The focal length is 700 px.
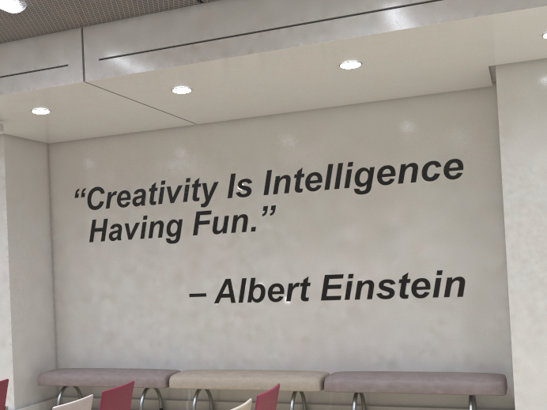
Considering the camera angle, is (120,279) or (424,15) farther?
(120,279)

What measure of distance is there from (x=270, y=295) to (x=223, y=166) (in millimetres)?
1668

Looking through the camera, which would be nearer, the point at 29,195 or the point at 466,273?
the point at 466,273

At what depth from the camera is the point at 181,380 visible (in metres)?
7.90

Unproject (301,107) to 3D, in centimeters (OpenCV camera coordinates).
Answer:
(31, -110, 795)

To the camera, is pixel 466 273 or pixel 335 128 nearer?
pixel 466 273

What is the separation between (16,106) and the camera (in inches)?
283

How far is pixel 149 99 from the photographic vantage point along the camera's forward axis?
723 centimetres

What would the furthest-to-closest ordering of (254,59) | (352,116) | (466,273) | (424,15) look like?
(352,116)
(466,273)
(254,59)
(424,15)

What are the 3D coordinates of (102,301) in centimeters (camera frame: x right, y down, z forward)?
(-222, 125, 898)

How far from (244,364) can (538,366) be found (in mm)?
3366

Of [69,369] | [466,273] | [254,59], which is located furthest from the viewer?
[69,369]

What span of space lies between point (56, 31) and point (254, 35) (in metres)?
1.96

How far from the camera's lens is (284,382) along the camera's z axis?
7484 mm

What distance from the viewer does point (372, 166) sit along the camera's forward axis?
7.89 metres

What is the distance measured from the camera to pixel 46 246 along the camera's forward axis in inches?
361

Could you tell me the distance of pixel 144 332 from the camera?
8742 mm

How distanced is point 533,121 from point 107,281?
5.43 meters

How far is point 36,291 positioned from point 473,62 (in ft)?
19.5

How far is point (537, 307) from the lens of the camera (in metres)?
6.43

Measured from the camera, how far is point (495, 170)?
7.44 meters

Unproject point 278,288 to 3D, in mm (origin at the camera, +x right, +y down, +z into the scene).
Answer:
(60, 982, 8175)

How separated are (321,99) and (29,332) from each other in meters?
4.66
